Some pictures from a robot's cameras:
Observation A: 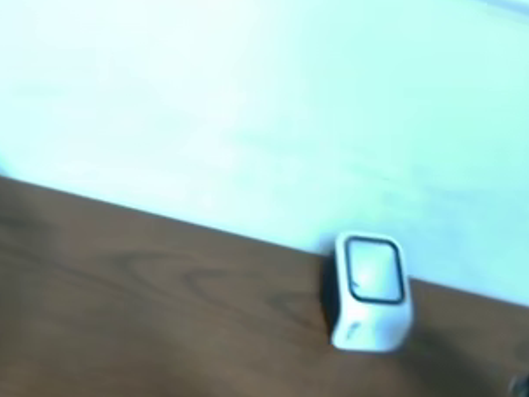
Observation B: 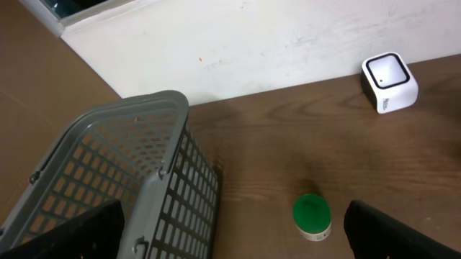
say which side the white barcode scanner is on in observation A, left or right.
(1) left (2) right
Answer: (2) right
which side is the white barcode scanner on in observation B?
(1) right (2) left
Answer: (1) right
